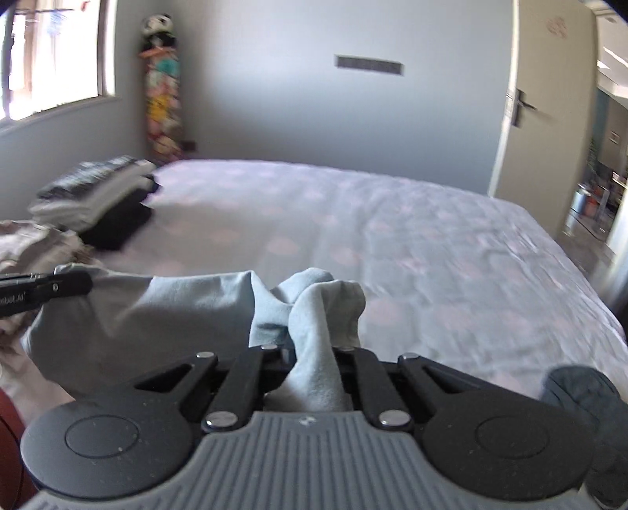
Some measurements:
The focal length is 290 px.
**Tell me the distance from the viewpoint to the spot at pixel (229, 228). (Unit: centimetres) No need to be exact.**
76

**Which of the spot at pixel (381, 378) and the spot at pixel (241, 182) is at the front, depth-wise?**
spot at pixel (381, 378)

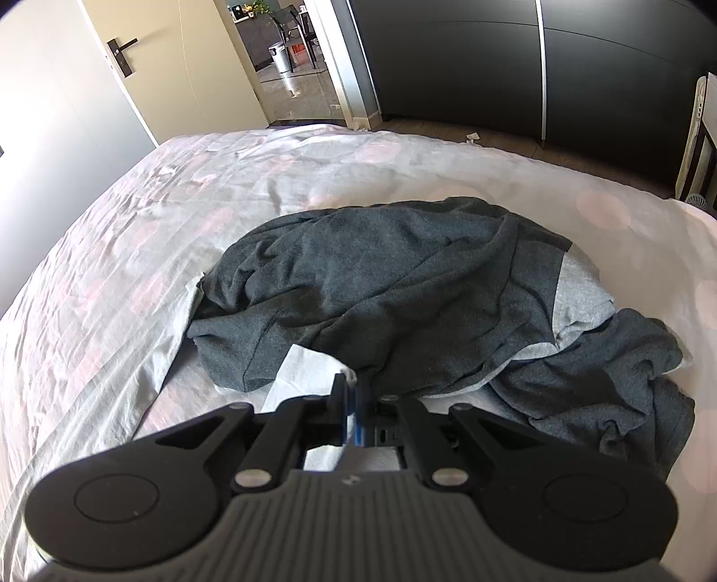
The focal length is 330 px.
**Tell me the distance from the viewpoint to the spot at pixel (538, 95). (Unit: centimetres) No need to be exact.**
97

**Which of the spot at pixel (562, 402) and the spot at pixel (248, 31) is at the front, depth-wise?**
spot at pixel (562, 402)

